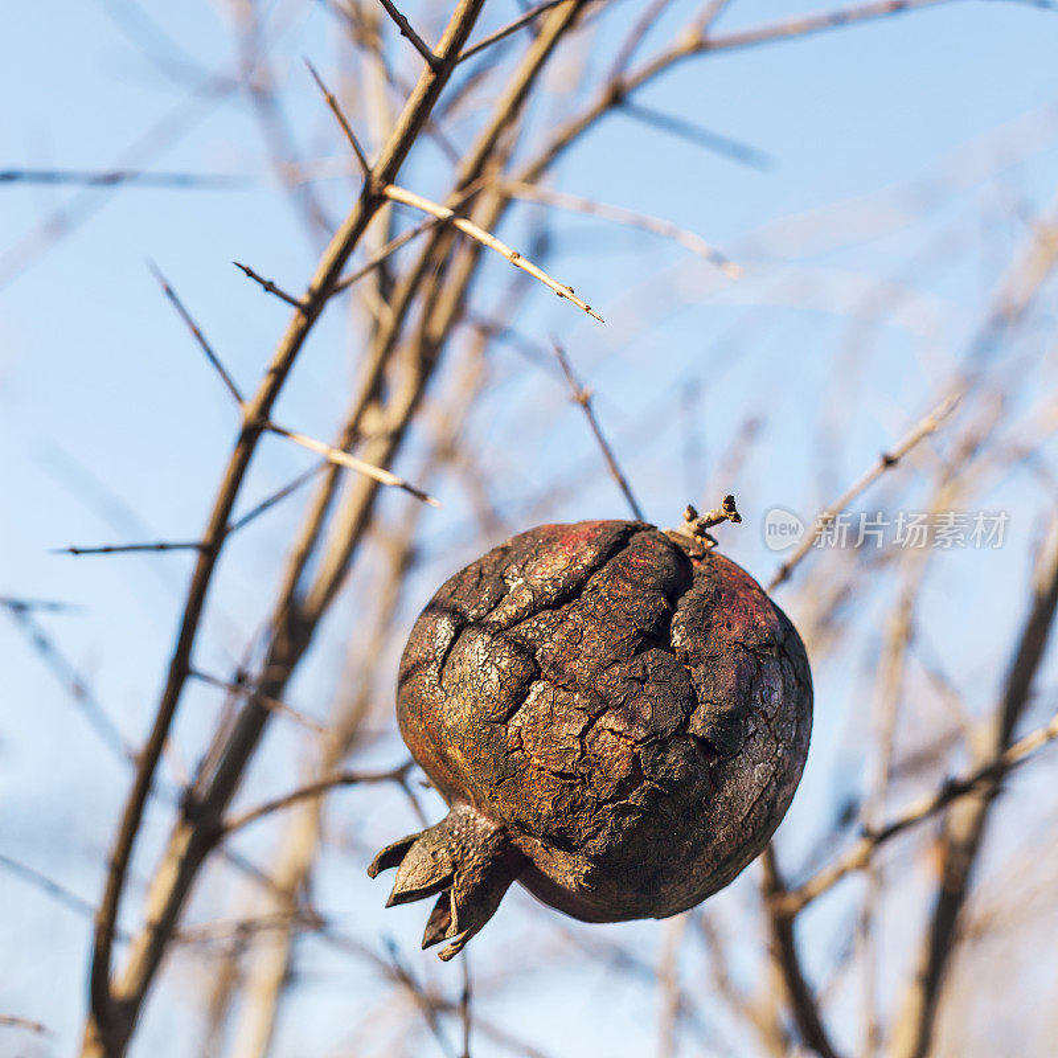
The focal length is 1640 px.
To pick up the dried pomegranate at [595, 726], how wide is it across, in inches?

I'd put it at 2.6 inches.

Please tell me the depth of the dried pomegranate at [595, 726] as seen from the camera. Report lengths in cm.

Looks like 26.2 centimeters.

